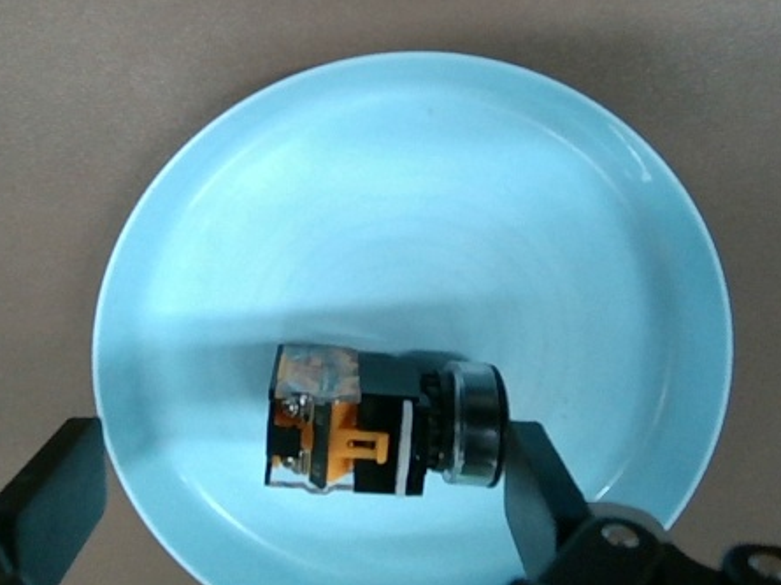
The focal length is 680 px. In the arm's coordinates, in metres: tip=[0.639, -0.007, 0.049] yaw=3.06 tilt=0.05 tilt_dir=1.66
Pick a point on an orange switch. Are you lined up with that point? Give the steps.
Orange switch: pixel (367, 426)
Where the gripper would land: (308, 422)
Gap right in the picture: about 0.015 m
Gap up in the picture: about -0.002 m
Picture right, in the arm's axes = (cos(yaw), sin(yaw)) = (cos(3.06), sin(3.06)) = (-0.997, 0.082)
Picture up, in the arm's axes = (-sin(yaw), cos(yaw)) = (-0.082, -0.997)
Move = gap right * picture right + gap up * picture up = 0.015 * (-0.997, 0.082) + (-0.002) * (-0.082, -0.997) = (-0.015, 0.003) m
New position = tip + move = (0.639, -0.007) + (-0.015, 0.003) = (0.624, -0.004) m
Length of the move = sqrt((-0.015)^2 + 0.003^2) = 0.015 m
Lined up (within 0.02 m)? 0.015 < 0.02, so yes
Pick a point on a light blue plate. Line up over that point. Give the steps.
Light blue plate: pixel (413, 194)
Where the gripper would land: (308, 422)
Gap right in the picture: about 0.030 m
Gap up in the picture: about 0.058 m
Picture right, in the arm's axes = (cos(yaw), sin(yaw)) = (cos(3.06), sin(3.06)) = (-0.997, 0.082)
Picture up, in the arm's axes = (-sin(yaw), cos(yaw)) = (-0.082, -0.997)
Move = gap right * picture right + gap up * picture up = 0.030 * (-0.997, 0.082) + 0.058 * (-0.082, -0.997) = (-0.035, -0.055) m
New position = tip + move = (0.639, -0.007) + (-0.035, -0.055) = (0.604, -0.062) m
Length of the move = sqrt((-0.035)^2 + (-0.055)^2) = 0.065 m
Lined up before the move (within 0.02 m)? 0.065 >= 0.02, so no
